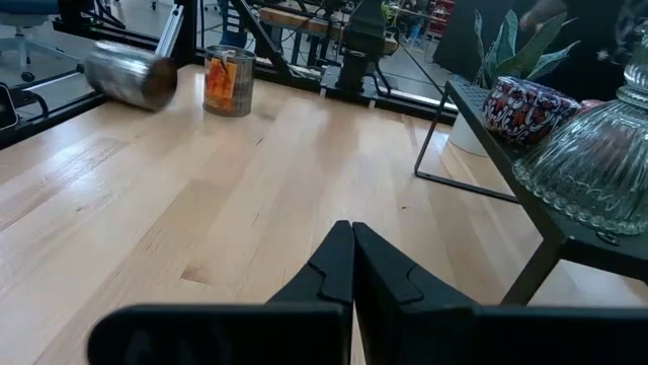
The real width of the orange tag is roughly 4.0 cm.
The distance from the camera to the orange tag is 47.7 cm.
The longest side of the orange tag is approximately 6.7 cm.
